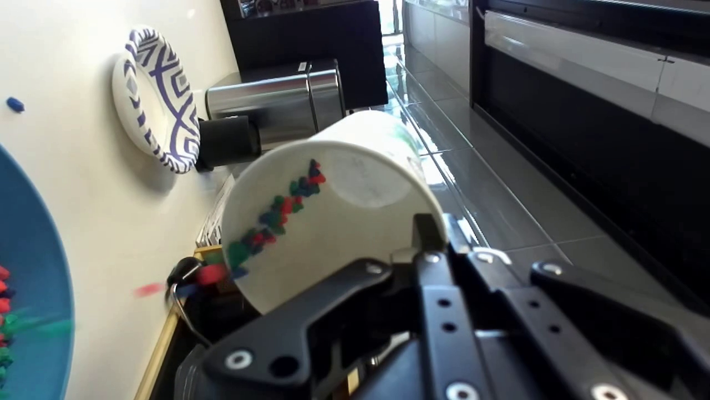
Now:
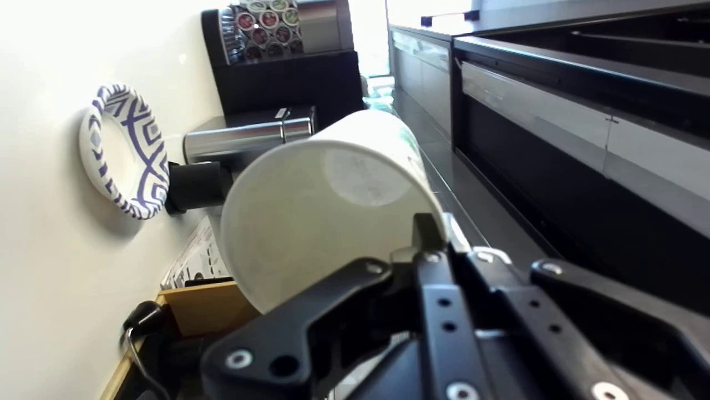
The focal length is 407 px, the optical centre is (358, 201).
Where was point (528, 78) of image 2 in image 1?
[562, 22]
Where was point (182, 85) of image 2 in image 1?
[200, 37]
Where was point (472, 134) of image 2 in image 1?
[492, 88]
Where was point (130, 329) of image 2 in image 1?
[174, 284]
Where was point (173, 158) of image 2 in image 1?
[199, 112]
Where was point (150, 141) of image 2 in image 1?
[178, 93]
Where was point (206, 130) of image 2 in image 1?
[227, 85]
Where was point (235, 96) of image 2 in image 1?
[249, 50]
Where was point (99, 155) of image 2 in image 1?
[136, 103]
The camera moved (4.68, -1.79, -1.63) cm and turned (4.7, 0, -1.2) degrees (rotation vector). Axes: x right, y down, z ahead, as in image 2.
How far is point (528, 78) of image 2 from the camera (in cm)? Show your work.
Same point in image 1: (562, 22)
Lens distortion: small
With the camera's turn undone = (562, 22) rotated by (-4.7, 0, 1.2) degrees = (559, 65)
Shift in x = 559 - 528 = 31 px
Pixels from centre = 559 - 358 = 201 px
Depth = (focal length * move right - pixels from centre * move ahead) / shift = (407 * 4.68 - 201 * (-1.63)) / 31 = (1904.76 - (-327.63)) / 31 = 2232.39 / 31 = 72.0 cm
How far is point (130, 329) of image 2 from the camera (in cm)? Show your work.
Same point in image 1: (174, 284)
Lens distortion: small
With the camera's turn undone = (174, 284) rotated by (-4.7, 0, 1.2) degrees = (168, 315)
Shift in x = 168 - 130 = 38 px
Pixels from centre = 168 - 358 = -190 px
Depth = (focal length * move right - pixels from centre * move ahead) / shift = (407 * 4.68 - (-190) * (-1.63)) / 38 = (1904.76 - 309.7) / 38 = 1595.06 / 38 = 42.0 cm
